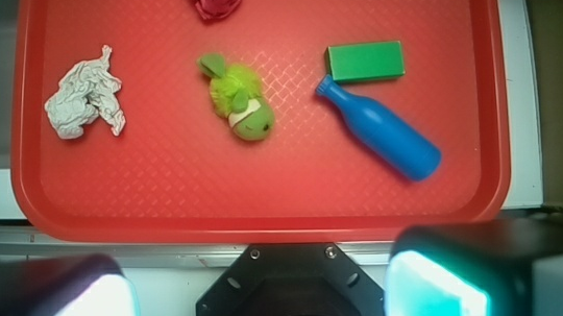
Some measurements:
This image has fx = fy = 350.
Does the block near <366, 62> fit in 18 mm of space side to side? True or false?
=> false
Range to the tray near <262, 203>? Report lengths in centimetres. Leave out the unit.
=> 28.2
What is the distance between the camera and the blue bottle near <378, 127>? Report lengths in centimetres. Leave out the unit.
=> 25.9
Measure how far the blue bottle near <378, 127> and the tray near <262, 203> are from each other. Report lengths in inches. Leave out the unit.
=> 4.3
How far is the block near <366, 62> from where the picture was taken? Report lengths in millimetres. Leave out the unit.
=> 272
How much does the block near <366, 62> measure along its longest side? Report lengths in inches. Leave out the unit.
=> 2.3
